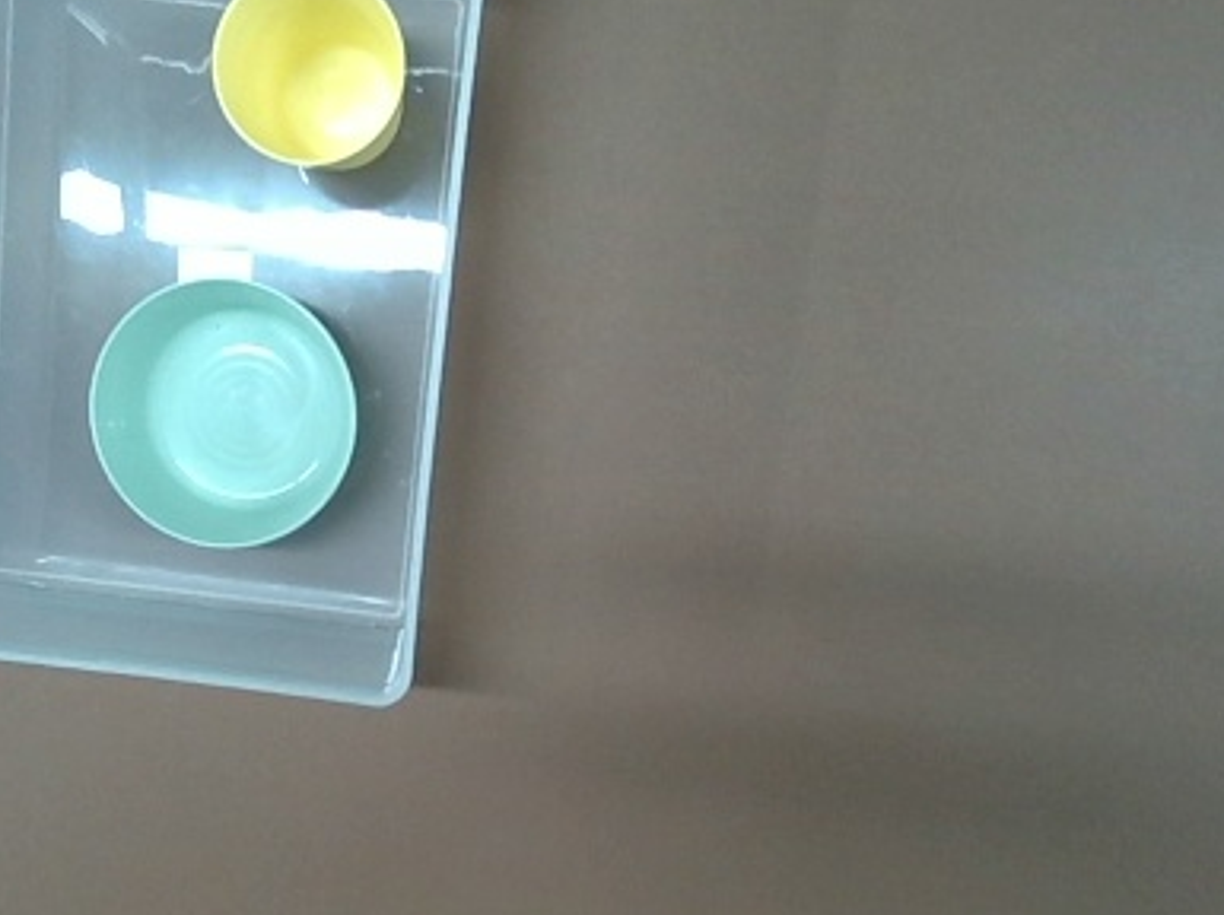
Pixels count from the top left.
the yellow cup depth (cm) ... 56.0
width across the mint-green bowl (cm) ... 12.3
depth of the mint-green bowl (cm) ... 59.3
